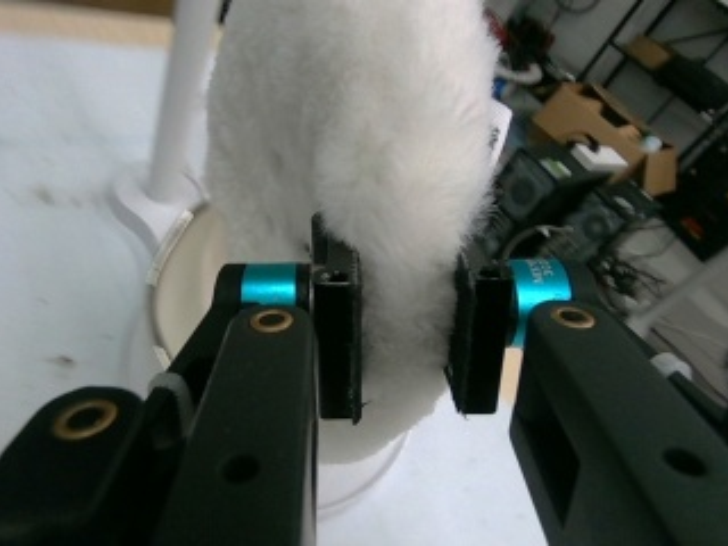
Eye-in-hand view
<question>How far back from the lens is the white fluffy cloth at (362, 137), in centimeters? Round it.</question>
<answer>That's 10 centimeters.</answer>
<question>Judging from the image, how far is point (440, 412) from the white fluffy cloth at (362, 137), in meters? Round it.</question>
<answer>Approximately 0.26 meters.</answer>
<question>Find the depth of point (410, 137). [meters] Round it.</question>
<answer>The depth is 0.10 meters.</answer>
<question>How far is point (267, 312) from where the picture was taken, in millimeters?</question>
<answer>77 millimeters.</answer>
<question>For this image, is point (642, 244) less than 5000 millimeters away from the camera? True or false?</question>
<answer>True.</answer>
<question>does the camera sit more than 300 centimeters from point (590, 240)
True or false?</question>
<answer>False.</answer>
